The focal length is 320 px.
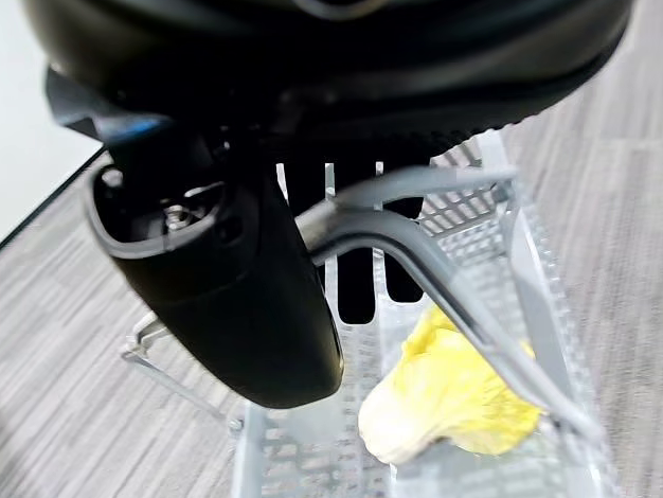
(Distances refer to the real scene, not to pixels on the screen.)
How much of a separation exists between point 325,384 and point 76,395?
4.560ft

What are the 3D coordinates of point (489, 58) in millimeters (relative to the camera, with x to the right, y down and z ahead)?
(24, -29, 49)

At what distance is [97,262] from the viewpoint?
1.64m

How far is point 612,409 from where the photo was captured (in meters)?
0.49

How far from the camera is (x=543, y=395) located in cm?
16.4

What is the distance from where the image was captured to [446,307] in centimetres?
10.7

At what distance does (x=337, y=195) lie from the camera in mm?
97

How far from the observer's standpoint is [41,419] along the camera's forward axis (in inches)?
41.76

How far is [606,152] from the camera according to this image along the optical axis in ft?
2.54

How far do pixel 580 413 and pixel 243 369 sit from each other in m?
0.20

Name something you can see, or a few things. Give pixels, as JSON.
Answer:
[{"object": "cabbage", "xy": [455, 397]}]

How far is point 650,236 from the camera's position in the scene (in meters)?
0.62

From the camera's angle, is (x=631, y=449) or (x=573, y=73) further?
(x=631, y=449)

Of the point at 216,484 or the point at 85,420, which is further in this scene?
the point at 85,420

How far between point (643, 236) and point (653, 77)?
1.759 feet

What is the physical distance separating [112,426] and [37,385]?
1.899 ft

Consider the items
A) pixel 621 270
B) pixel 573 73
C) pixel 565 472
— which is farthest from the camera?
pixel 621 270

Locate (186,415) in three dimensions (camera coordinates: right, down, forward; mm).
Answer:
(-381, 439, 822)
